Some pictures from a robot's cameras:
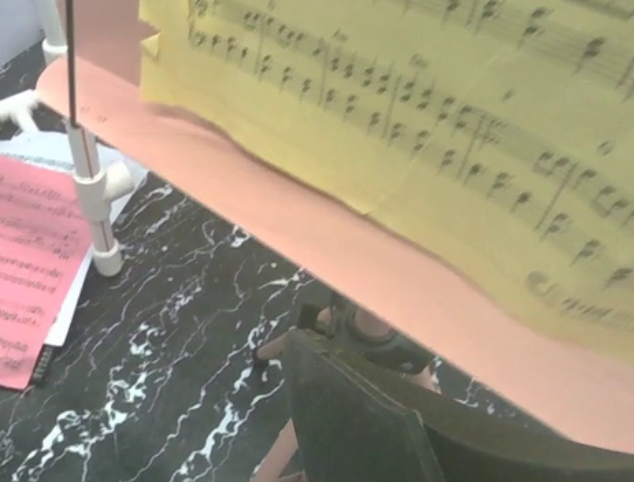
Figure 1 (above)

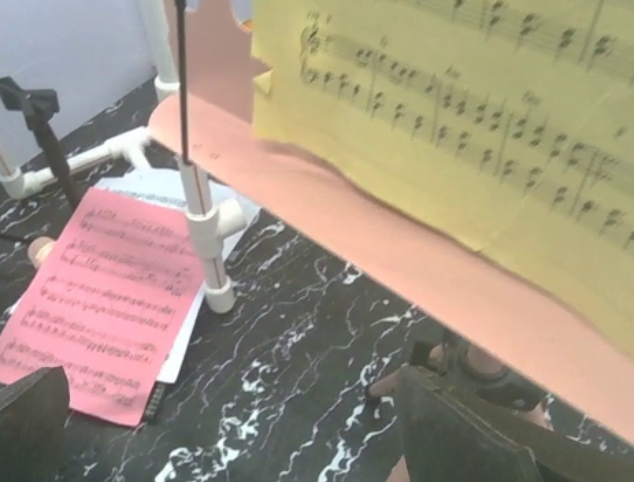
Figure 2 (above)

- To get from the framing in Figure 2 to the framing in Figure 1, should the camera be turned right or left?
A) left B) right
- B)
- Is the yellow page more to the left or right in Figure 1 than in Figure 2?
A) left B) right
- A)
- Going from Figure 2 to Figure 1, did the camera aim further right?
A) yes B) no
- A)
